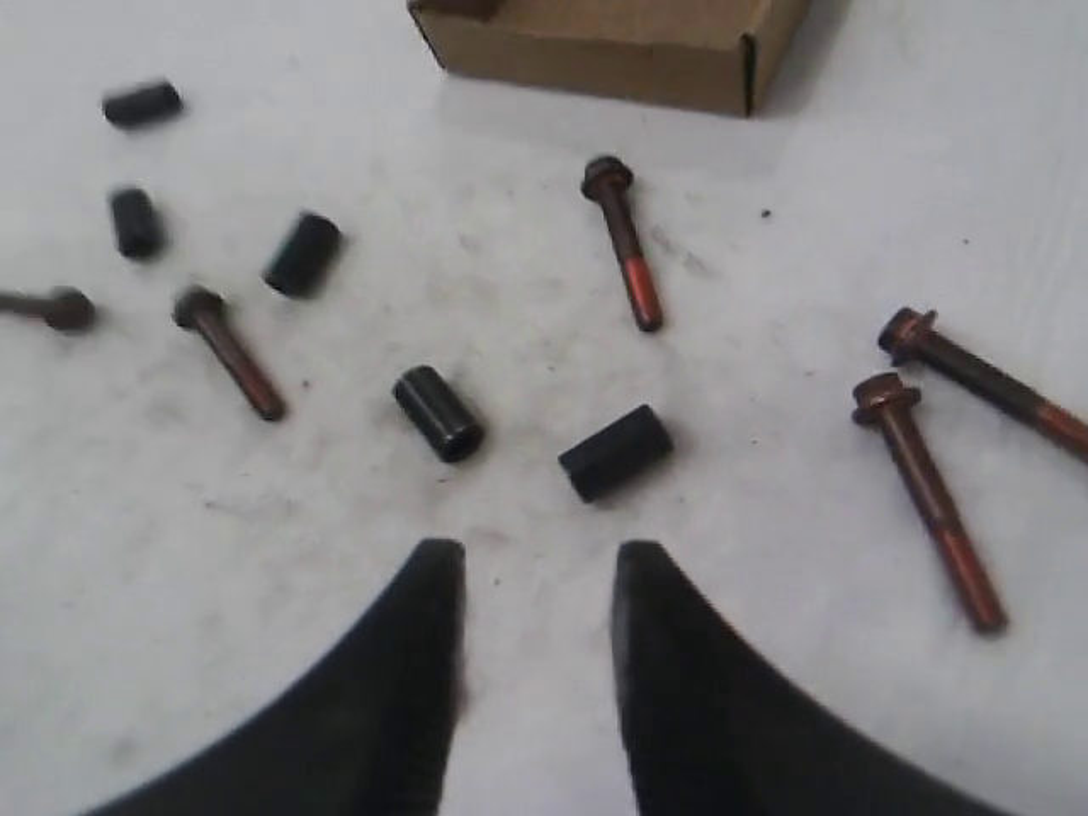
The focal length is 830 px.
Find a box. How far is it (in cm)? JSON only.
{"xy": [701, 55], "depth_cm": 30.6}
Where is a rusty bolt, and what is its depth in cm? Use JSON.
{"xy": [198, 310], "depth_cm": 34.2}
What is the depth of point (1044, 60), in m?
0.302
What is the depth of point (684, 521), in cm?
26.1
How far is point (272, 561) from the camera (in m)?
0.292
